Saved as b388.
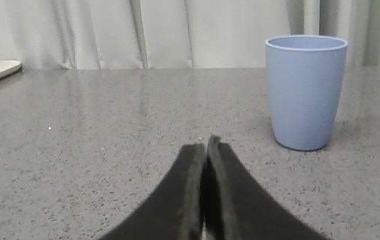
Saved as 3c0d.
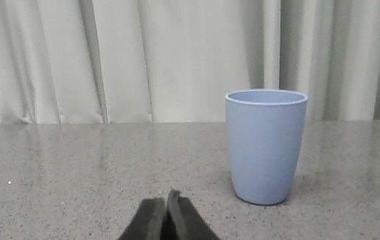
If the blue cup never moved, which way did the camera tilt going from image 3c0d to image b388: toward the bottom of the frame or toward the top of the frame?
toward the bottom of the frame
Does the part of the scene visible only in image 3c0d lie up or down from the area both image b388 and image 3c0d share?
up
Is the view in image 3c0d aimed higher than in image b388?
yes
